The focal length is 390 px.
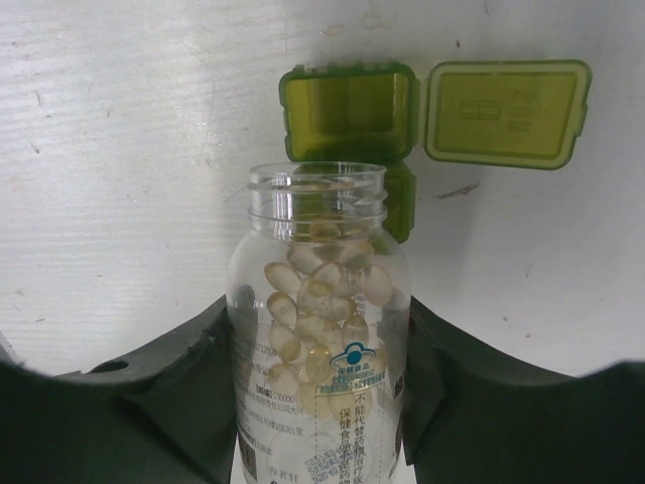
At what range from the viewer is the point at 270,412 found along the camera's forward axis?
97 millimetres

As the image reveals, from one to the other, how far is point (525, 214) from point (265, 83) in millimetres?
110

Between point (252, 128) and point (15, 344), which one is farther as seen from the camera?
point (15, 344)

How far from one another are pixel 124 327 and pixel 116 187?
0.08 meters

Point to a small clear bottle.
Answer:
(320, 334)

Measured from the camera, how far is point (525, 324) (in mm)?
182

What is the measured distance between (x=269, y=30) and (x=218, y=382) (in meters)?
0.11

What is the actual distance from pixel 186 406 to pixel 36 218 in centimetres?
14.3

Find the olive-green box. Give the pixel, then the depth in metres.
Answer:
(348,112), 0.119 metres

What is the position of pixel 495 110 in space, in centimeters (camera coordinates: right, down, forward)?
(4.8, -3.8, 10.9)

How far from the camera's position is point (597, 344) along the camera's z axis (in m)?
0.19

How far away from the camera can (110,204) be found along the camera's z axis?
0.16 meters

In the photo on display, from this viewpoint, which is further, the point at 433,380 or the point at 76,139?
the point at 76,139

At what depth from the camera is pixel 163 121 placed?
0.471 feet

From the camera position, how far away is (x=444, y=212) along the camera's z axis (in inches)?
6.12

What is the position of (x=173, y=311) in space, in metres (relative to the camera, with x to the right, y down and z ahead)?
(-0.074, 0.032, 0.192)

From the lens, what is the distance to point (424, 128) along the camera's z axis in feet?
0.39

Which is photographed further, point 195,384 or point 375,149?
point 375,149

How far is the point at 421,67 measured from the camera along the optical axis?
12.9 cm
